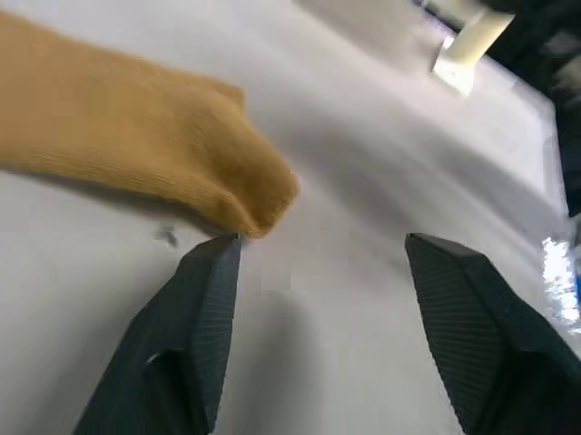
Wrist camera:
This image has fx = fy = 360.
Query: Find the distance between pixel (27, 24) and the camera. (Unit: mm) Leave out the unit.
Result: 144
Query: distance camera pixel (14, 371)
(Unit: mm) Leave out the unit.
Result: 78
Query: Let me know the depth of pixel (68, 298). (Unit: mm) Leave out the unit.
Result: 91
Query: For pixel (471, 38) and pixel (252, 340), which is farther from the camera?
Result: pixel (471, 38)
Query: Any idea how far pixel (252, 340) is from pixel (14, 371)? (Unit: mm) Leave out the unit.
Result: 57
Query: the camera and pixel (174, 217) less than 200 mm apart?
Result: yes
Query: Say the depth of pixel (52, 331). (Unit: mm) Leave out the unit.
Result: 85
